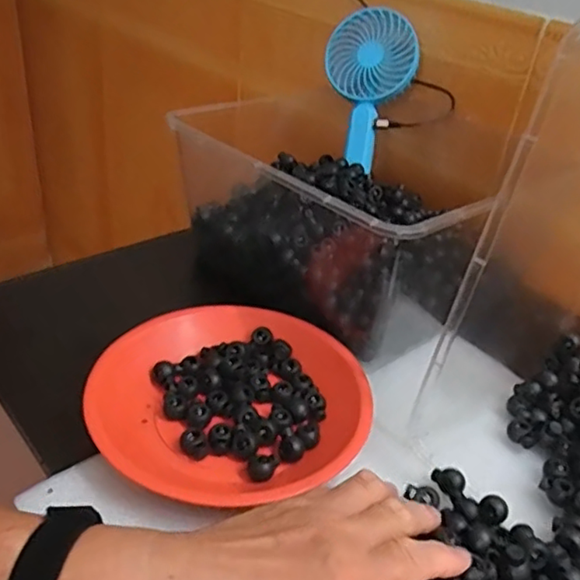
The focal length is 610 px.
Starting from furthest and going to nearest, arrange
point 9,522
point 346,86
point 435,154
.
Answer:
point 435,154
point 346,86
point 9,522

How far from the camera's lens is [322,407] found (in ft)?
1.448

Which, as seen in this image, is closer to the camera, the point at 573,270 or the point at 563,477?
the point at 563,477

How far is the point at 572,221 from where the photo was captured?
0.597 meters

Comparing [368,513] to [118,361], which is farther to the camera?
[118,361]

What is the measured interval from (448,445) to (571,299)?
0.927 ft

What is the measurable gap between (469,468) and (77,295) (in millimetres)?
408

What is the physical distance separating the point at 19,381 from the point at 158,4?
0.860 metres

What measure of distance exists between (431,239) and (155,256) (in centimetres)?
28.9

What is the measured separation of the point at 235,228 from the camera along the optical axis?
0.581m

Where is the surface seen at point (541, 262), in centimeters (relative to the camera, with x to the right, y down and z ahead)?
(25.9, -2.8, 62.6)

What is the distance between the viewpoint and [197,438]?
404 millimetres

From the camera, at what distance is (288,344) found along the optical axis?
1.601 feet

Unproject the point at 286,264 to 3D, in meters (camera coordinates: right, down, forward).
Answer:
(-0.003, -0.022, 0.518)

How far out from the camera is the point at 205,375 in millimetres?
452

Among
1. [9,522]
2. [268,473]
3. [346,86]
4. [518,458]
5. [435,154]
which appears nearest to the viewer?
[9,522]

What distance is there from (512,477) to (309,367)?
0.544ft

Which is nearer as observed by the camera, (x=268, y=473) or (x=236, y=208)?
(x=268, y=473)

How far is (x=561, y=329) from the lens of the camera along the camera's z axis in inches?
18.76

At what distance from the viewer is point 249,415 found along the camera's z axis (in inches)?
16.64

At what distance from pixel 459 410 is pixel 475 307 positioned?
0.696ft

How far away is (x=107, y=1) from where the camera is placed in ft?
4.108

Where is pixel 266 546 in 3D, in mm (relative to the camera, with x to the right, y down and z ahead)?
(-11, 119, 282)
